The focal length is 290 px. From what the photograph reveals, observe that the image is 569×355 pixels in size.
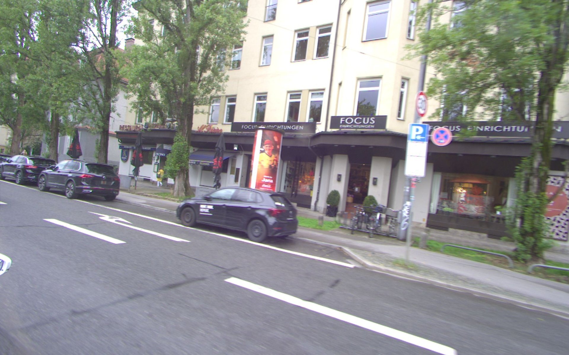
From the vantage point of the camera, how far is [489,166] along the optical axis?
47.4 feet

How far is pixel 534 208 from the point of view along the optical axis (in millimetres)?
9026

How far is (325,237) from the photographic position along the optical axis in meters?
9.89

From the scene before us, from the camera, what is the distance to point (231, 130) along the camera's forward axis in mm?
22007

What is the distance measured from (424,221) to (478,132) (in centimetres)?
831

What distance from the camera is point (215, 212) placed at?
8.67 m

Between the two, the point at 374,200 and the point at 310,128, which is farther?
the point at 310,128

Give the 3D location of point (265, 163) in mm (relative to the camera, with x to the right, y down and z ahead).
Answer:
(-996, -1043, 14225)

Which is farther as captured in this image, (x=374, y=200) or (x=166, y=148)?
(x=166, y=148)

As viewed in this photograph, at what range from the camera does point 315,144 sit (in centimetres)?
1740

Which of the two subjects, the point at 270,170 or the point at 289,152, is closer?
the point at 270,170

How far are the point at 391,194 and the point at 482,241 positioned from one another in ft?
15.6

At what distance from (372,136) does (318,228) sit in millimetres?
6283

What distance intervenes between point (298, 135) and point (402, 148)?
23.4 ft

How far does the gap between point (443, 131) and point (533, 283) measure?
3968 mm

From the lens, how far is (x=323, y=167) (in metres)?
19.0

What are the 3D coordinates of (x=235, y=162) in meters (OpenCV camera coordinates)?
(-3.98, -1.77, 23.08)

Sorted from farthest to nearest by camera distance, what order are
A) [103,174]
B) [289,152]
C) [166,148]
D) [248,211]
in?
1. [166,148]
2. [289,152]
3. [103,174]
4. [248,211]

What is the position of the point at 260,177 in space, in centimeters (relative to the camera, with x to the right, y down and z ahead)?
(-126, -37, 1420)

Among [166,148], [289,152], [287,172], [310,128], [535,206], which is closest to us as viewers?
[535,206]

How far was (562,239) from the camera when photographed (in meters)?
12.9

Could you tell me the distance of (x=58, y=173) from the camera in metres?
12.9

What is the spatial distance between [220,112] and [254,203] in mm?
17738
